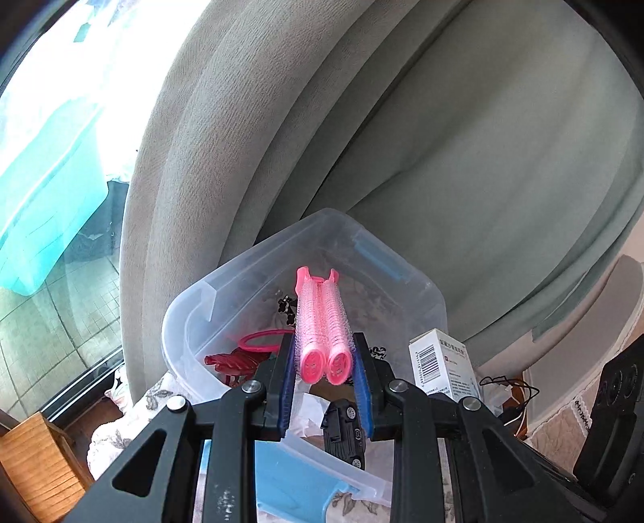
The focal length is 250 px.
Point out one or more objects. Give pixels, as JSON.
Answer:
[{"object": "pink ring", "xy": [262, 340]}, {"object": "red hair clip", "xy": [236, 362]}, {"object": "clear plastic container", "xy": [403, 277]}, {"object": "blue lid", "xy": [290, 479]}, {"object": "wooden box", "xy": [36, 463]}]

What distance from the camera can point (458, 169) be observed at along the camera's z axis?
1.010 ft

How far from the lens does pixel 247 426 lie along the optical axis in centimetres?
5.7

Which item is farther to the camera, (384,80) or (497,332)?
(497,332)

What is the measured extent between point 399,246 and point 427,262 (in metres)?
0.055

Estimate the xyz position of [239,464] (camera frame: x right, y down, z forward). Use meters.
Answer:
(-0.019, 0.045, 0.043)

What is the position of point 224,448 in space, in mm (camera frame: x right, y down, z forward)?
(-24, 44, 47)

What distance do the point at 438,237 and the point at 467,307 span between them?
0.172 metres

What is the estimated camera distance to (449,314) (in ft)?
1.479

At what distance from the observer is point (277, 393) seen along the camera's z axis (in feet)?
0.241

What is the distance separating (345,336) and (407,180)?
29.7 cm

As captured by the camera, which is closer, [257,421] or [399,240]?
[257,421]

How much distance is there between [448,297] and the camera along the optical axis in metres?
0.420

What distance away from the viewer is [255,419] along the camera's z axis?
65mm

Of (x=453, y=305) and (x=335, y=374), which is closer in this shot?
(x=335, y=374)

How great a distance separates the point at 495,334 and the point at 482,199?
1.124 feet

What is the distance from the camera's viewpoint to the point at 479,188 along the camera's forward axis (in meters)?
0.310

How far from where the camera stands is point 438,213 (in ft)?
1.159
